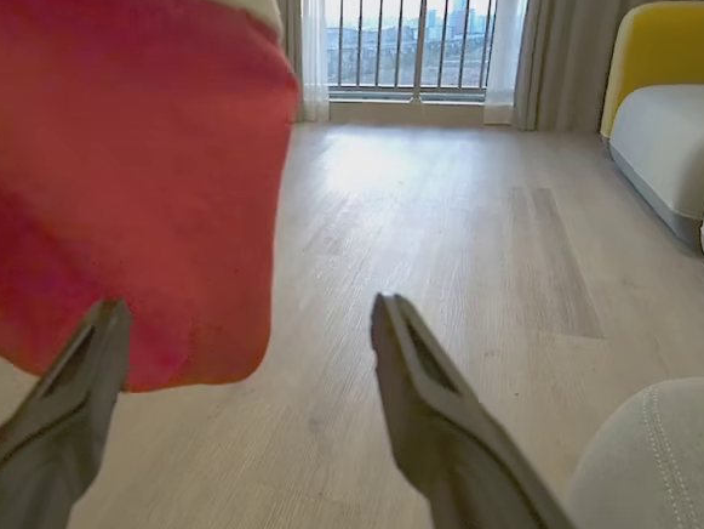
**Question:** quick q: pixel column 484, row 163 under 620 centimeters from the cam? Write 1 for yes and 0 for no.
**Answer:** 1

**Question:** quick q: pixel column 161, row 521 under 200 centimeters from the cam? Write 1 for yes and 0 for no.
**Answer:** 1

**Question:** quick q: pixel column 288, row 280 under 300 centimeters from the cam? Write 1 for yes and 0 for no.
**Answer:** 1

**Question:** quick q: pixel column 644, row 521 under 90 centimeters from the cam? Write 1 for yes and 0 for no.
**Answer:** 1

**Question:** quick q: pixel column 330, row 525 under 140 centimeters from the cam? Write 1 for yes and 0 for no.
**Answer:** 1

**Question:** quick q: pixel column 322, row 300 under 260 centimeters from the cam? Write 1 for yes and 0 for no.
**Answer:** 1

